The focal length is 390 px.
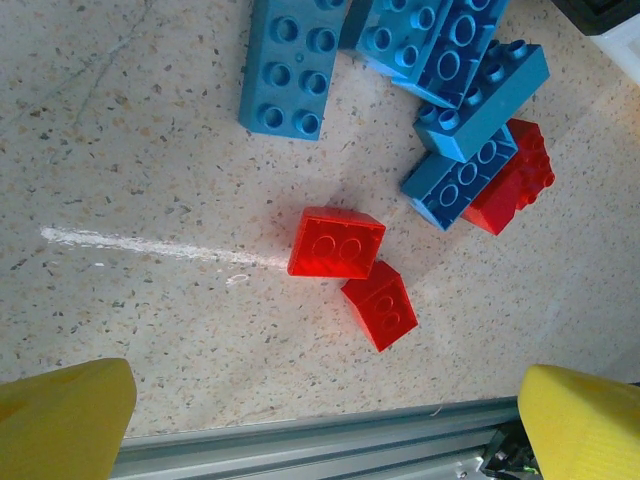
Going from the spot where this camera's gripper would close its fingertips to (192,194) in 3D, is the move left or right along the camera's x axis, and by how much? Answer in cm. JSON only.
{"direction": "left", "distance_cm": 5.9}

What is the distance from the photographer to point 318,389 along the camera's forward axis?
27.2 centimetres

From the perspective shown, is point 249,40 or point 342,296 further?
point 342,296

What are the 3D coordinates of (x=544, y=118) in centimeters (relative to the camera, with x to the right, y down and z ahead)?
(14.8, -8.0, 25.5)

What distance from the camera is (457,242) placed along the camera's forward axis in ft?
0.884

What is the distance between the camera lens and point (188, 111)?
0.162 metres

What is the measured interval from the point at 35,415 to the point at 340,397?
24.7 centimetres

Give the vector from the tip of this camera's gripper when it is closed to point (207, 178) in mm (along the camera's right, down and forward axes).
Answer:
(-53, -62, 84)

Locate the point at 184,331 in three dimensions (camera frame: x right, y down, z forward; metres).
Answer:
(-0.072, 0.049, 0.206)

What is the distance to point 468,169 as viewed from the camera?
0.218m

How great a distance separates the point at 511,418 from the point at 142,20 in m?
0.498

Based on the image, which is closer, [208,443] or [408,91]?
[408,91]

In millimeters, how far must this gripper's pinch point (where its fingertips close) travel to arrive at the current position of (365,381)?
214

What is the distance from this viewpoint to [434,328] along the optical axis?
30.0 centimetres

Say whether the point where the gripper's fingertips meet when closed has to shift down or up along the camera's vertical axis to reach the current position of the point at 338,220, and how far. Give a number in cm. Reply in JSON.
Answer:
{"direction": "up", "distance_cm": 4.3}

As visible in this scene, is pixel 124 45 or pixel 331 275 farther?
pixel 331 275

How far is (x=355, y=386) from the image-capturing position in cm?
28.8

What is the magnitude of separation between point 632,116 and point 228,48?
0.308m

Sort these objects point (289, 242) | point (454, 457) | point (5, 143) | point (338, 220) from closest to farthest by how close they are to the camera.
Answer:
point (5, 143) < point (338, 220) < point (289, 242) < point (454, 457)

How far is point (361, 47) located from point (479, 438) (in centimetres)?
42.5

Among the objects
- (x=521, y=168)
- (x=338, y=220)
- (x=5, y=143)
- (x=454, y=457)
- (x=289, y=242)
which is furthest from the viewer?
(x=454, y=457)

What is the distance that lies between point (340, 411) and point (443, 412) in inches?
4.93

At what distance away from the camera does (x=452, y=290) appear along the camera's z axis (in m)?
0.290

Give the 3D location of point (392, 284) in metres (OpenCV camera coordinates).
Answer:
(0.042, 0.026, 0.227)

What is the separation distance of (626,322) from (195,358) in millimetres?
501

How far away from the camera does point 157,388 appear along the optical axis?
0.214 meters

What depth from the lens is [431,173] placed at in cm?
21.2
